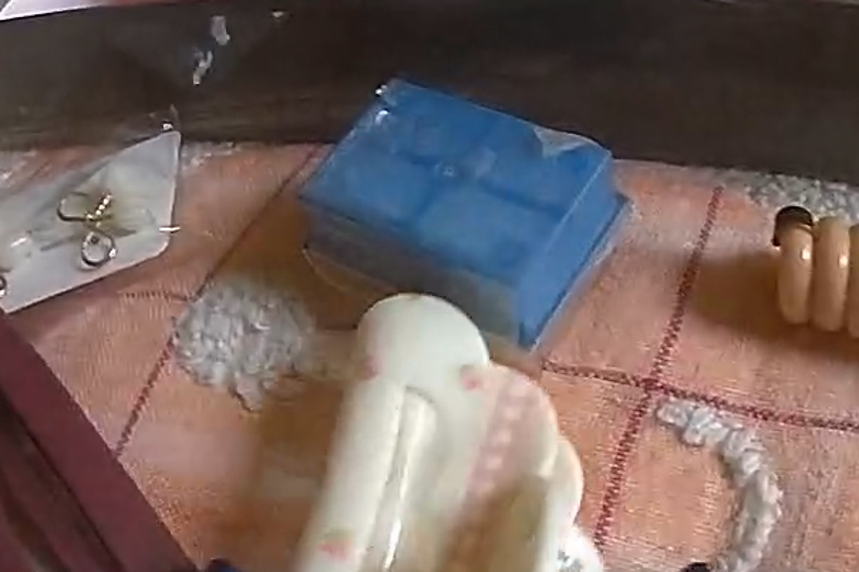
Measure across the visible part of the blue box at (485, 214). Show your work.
True span ≈ 4.4 cm
Opposite edges: (337, 145), (598, 267)
Span in pixels = √((598 − 337)² + (267 − 145)²) = 288 px
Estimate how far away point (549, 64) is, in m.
0.142
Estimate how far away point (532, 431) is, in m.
0.109
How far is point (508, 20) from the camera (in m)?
0.137
